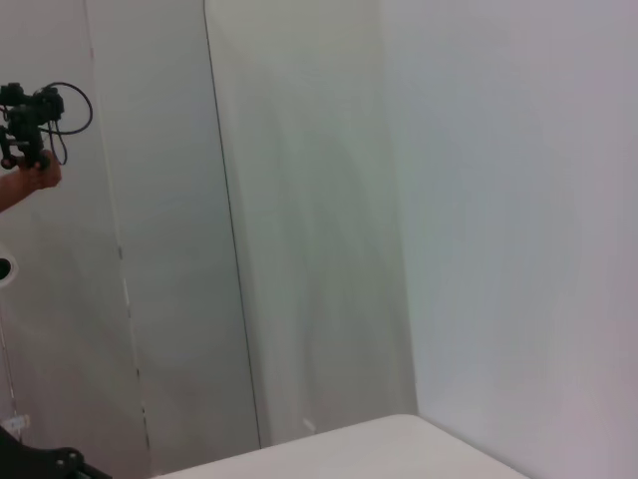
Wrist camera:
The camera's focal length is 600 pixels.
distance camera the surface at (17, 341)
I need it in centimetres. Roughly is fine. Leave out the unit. 176
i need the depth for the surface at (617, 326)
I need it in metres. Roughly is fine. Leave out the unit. 0.50
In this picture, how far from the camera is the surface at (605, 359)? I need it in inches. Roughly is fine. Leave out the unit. 20
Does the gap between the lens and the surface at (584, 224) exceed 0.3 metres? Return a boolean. true
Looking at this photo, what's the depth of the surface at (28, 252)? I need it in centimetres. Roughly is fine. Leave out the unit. 176
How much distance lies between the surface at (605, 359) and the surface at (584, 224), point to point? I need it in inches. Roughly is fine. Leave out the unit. 5
